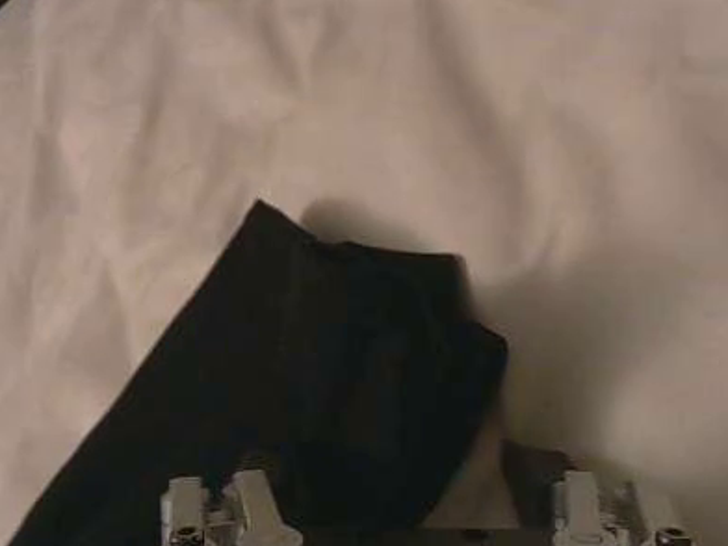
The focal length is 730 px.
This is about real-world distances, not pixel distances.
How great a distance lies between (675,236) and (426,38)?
0.174m

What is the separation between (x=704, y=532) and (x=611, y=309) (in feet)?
0.220

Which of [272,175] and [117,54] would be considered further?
[117,54]

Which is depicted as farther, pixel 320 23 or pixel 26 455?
pixel 320 23

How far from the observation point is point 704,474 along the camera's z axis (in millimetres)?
173

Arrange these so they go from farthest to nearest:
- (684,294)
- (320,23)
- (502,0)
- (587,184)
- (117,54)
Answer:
(117,54) > (320,23) > (502,0) > (587,184) > (684,294)

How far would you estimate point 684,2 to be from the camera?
250 mm

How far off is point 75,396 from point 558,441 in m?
0.274

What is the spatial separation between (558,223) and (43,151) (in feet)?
1.644

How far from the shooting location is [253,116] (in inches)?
16.99

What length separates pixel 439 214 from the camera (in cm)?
27.4

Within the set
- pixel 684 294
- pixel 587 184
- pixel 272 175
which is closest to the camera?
pixel 684 294

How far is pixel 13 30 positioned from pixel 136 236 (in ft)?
2.623

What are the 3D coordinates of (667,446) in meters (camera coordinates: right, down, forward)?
(0.077, 0.044, 0.181)

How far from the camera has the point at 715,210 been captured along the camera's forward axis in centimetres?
20.6

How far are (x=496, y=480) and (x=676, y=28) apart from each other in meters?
0.162

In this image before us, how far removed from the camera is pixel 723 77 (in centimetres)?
22.6

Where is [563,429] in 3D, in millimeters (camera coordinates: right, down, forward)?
(56, 44, 202)

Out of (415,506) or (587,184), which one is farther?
(587,184)

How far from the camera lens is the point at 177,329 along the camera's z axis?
317mm

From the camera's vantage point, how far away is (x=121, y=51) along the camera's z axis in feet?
1.987

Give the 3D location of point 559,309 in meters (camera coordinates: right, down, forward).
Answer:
(0.060, 0.011, 0.222)

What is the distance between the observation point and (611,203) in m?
0.229
